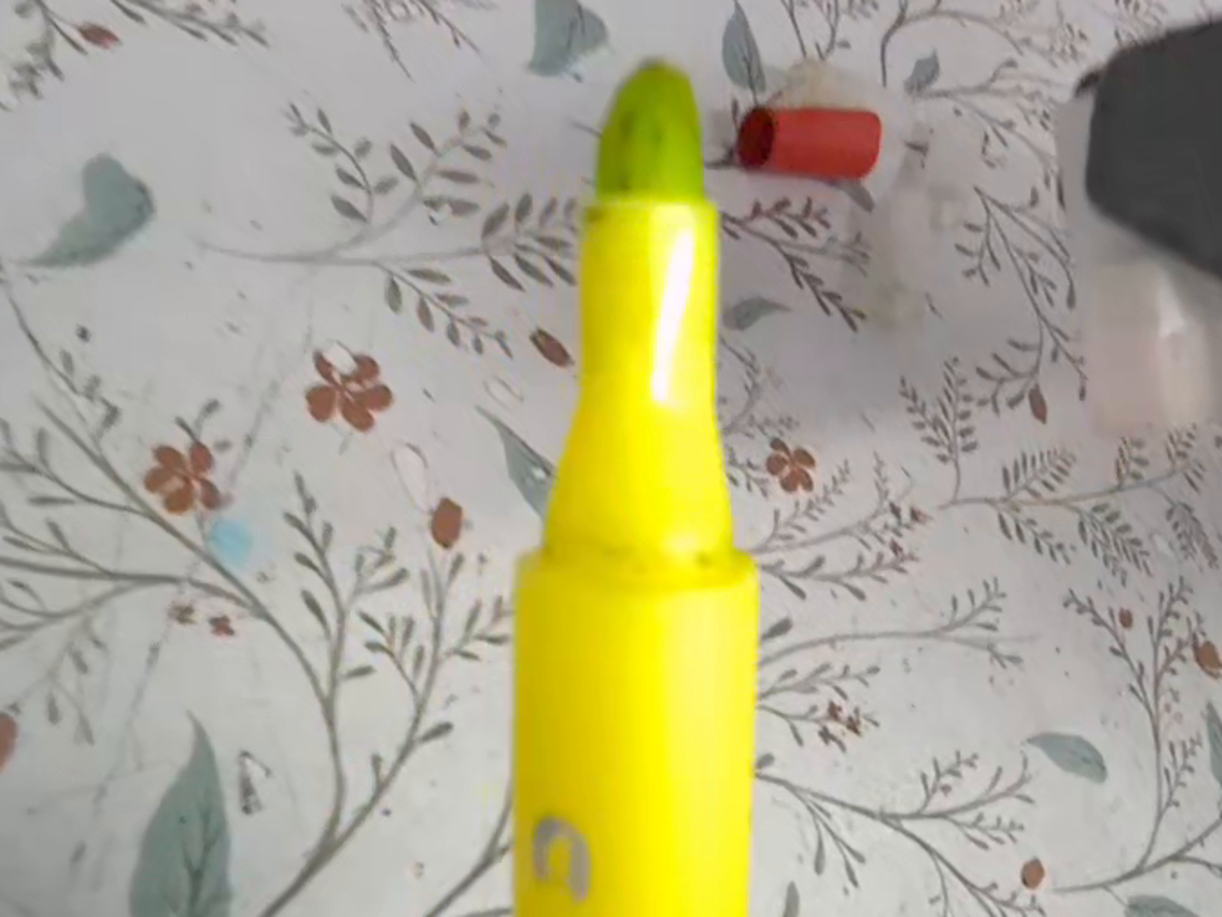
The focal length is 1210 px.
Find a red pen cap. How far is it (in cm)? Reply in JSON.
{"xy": [811, 139], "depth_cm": 31.0}
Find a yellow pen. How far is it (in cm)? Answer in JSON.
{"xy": [630, 726], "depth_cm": 6.8}
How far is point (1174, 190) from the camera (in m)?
0.125
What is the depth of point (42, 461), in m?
0.191
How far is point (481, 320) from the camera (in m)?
0.247
